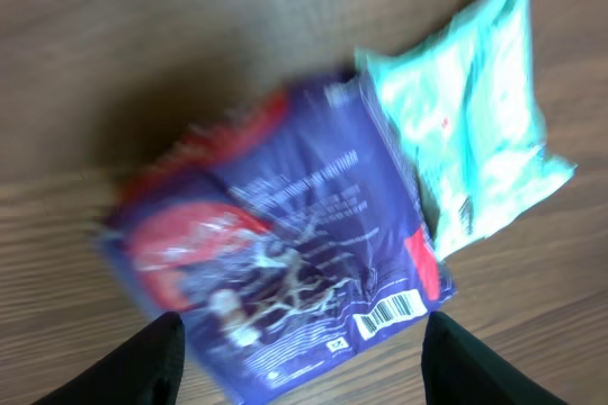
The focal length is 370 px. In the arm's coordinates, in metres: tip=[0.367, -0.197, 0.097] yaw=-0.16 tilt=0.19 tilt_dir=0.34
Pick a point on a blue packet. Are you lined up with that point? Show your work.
Blue packet: at (265, 237)
Where the gripper would land: (275, 252)
Offset right in the picture ≈ -0.004 m
Offset up in the picture ≈ 0.006 m
Picture right, in the arm's axes = (cos(yaw), sin(yaw)) = (cos(-0.16), sin(-0.16)) = (0.987, -0.159)
Picture up, in the arm's axes = (-sin(yaw), cos(yaw)) = (0.159, 0.987)
Move = offset right × picture right + offset up × picture up = -0.004 × (0.987, -0.159) + 0.006 × (0.159, 0.987) = (-0.003, 0.007) m
Goal = tip + move = (0.367, -0.197) + (-0.003, 0.007) = (0.364, -0.190) m
Length of the move = √((-0.003)² + 0.007²) = 0.008 m
Lined up (within 0.02 m)? 0.008 < 0.02, so yes
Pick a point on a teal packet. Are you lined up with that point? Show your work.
Teal packet: at (455, 88)
Where the gripper would land: (275, 252)
Offset right in the picture ≈ 0.081 m
Offset up in the picture ≈ 0.057 m
Picture right, in the arm's axes = (cos(yaw), sin(yaw)) = (cos(-0.16), sin(-0.16)) = (0.987, -0.159)
Picture up, in the arm's axes = (-sin(yaw), cos(yaw)) = (0.159, 0.987)
Move = offset right × picture right + offset up × picture up = 0.081 × (0.987, -0.159) + 0.057 × (0.159, 0.987) = (0.089, 0.043) m
Goal = tip + move = (0.367, -0.197) + (0.089, 0.043) = (0.456, -0.154) m
Length of the move = √(0.089² + 0.043²) = 0.099 m
Lined up (within 0.02 m)? 0.099 ≥ 0.02, so no
